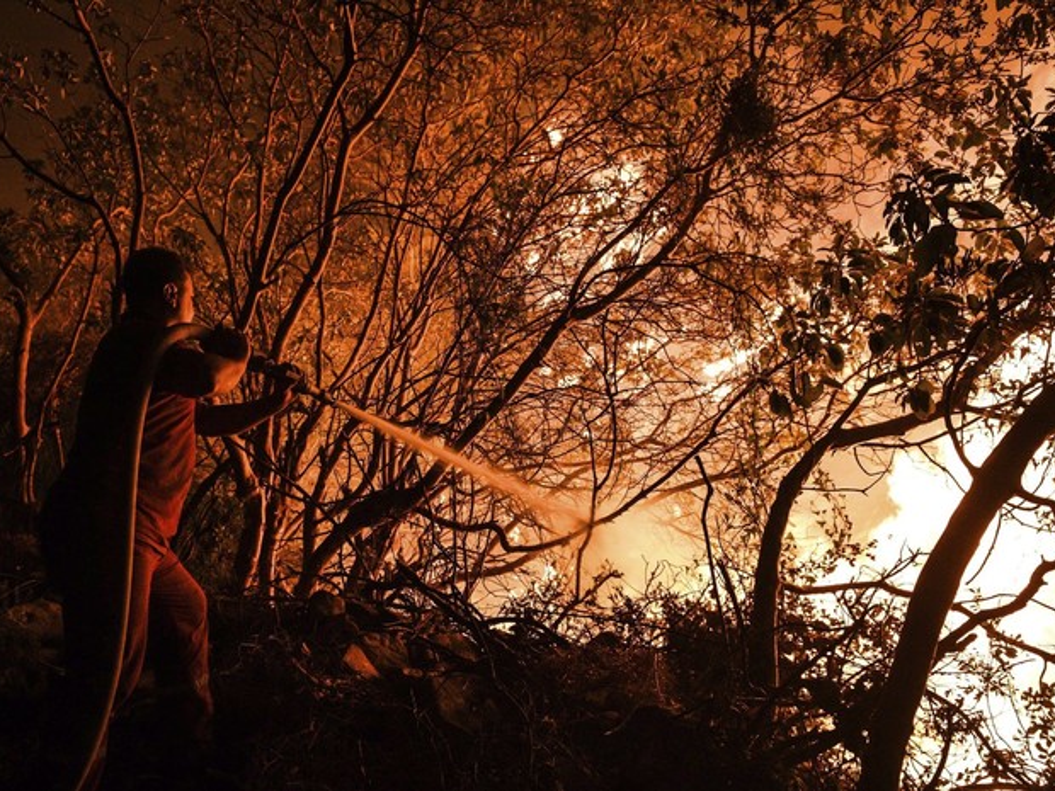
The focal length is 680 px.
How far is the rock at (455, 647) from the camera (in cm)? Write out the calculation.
Endpoints: (431, 638), (479, 652)
Actual size ≈ 34.4 cm
Size in pixels = √((479 − 431)² + (652 − 638)²) = 50 px
Depth = focal length × actual size / size in pixels = 680 × 34.4 / 50 = 467.8 cm
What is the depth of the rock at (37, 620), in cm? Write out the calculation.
Endpoints: (4, 619), (62, 619)
Actual size ≈ 38.2 cm
Size in pixels = 62 − 4 = 58 px
Depth = focal length × actual size / size in pixels = 680 × 38.2 / 58 = 447.9 cm
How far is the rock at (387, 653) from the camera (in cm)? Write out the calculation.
Endpoints: (359, 647), (408, 647)
Actual size ≈ 31.4 cm
Size in pixels = 408 − 359 = 49 px
Depth = focal length × actual size / size in pixels = 680 × 31.4 / 49 = 435.8 cm
